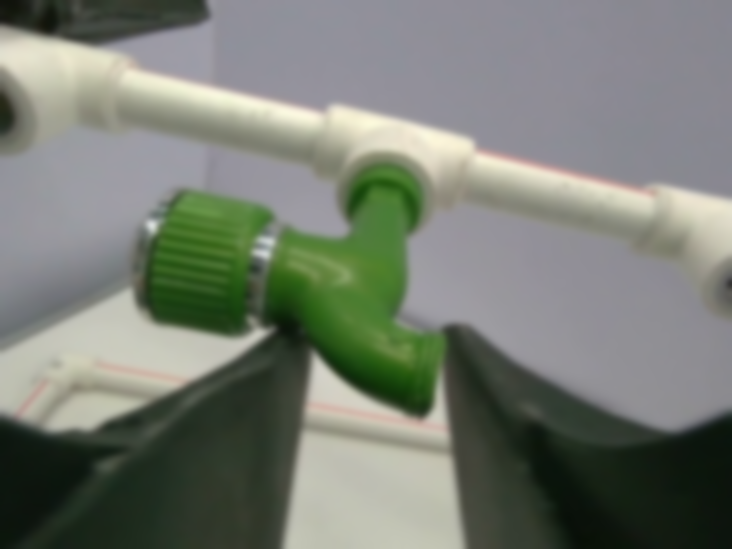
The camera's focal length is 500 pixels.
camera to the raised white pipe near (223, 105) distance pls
0.203 meters.
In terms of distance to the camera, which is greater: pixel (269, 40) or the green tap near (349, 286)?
Pixel (269, 40).
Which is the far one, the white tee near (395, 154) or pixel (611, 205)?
Pixel (611, 205).
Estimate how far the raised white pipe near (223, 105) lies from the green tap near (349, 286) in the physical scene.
0.120 meters.
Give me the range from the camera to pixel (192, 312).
0.125 meters.
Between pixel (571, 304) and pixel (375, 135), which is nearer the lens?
Pixel (375, 135).
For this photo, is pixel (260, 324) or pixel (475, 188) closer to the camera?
Pixel (260, 324).
